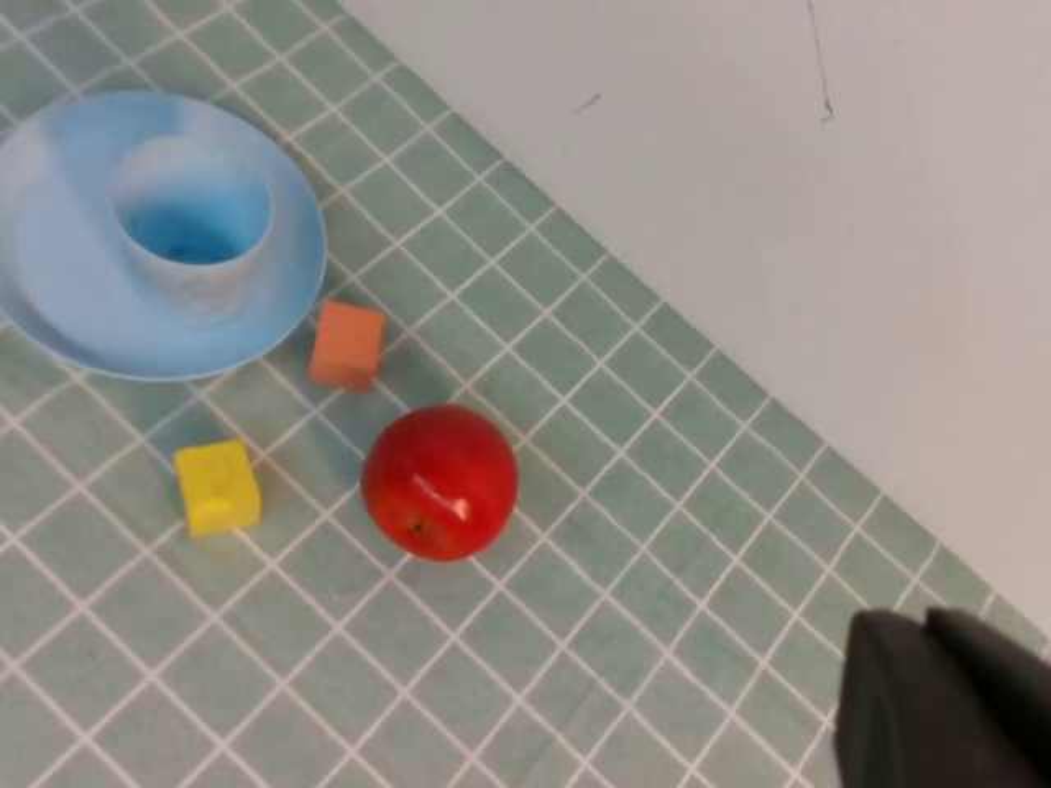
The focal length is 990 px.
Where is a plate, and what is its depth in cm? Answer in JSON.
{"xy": [66, 279], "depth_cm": 54.2}
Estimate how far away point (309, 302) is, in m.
0.57
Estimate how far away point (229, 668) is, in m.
0.50
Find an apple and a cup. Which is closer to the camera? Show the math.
Apple: at (439, 480), depth ≈ 49.6 cm
Cup: at (194, 219), depth ≈ 55.9 cm
Compare the depths: 49.6 < 55.9
Answer: apple
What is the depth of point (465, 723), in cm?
52.5
